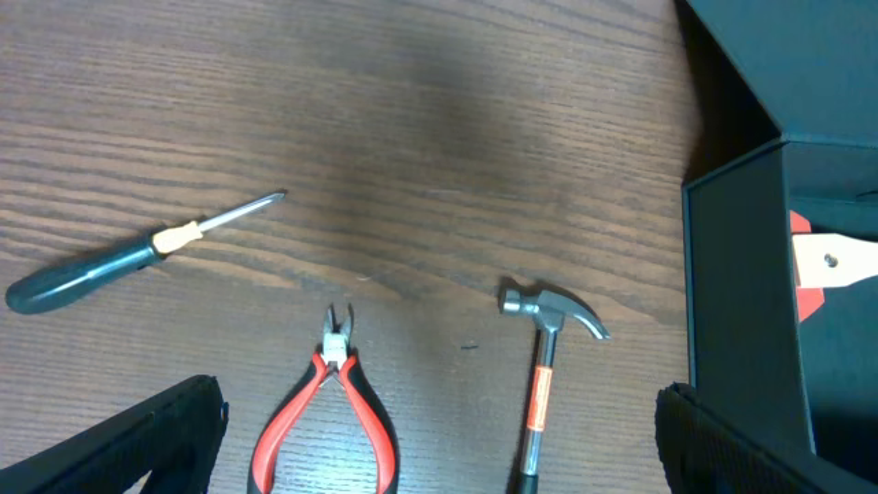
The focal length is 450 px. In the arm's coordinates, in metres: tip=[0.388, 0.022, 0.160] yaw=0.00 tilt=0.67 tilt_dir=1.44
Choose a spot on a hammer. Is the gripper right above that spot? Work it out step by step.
Hammer: at (550, 306)
Going straight down, the gripper lands at: (408, 364)
Error right in the image ≈ 0.083 m
Error up in the image ≈ 0.035 m
Image right, in the arm's axes = (cos(yaw), sin(yaw)) = (cos(0.00), sin(0.00)) = (1.000, 0.000)
Image up, in the arm's axes = (-sin(yaw), cos(yaw)) = (0.000, 1.000)
Move = error right · image right + error up · image up = 0.083 · (1.000, 0.000) + 0.035 · (0.000, 1.000) = (0.083, 0.035) m
Goal = tip + move = (0.388, 0.022) + (0.083, 0.035) = (0.471, 0.057) m
Length of the move = √(0.083² + 0.035²) = 0.090 m
Lined up (within 0.02 m)? 0.090 ≥ 0.02, so no
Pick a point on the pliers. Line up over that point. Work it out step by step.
Pliers: at (334, 361)
Going straight down, the gripper lands at: (408, 364)
Error right in the image ≈ -0.042 m
Error up in the image ≈ 0.002 m
Image right, in the arm's axes = (cos(yaw), sin(yaw)) = (cos(0.00), sin(0.00)) = (1.000, 0.000)
Image up, in the arm's axes = (-sin(yaw), cos(yaw)) = (0.000, 1.000)
Move = error right · image right + error up · image up = -0.042 · (1.000, 0.000) + 0.002 · (0.000, 1.000) = (-0.042, 0.002) m
Goal = tip + move = (0.388, 0.022) + (-0.042, 0.002) = (0.346, 0.024) m
Length of the move = √((-0.042)² + 0.002²) = 0.042 m
Already lined up (within 0.02 m)? 0.042 ≥ 0.02, so no
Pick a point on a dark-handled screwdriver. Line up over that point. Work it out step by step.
Dark-handled screwdriver: at (62, 283)
Going straight down, the gripper lands at: (408, 364)
Error right in the image ≈ -0.185 m
Error up in the image ≈ 0.040 m
Image right, in the arm's axes = (cos(yaw), sin(yaw)) = (cos(0.00), sin(0.00)) = (1.000, 0.000)
Image up, in the arm's axes = (-sin(yaw), cos(yaw)) = (0.000, 1.000)
Move = error right · image right + error up · image up = -0.185 · (1.000, 0.000) + 0.040 · (0.000, 1.000) = (-0.185, 0.040) m
Goal = tip + move = (0.388, 0.022) + (-0.185, 0.040) = (0.203, 0.062) m
Length of the move = √((-0.185)² + 0.040²) = 0.189 m
Already lined up (within 0.02 m)? 0.189 ≥ 0.02, so no
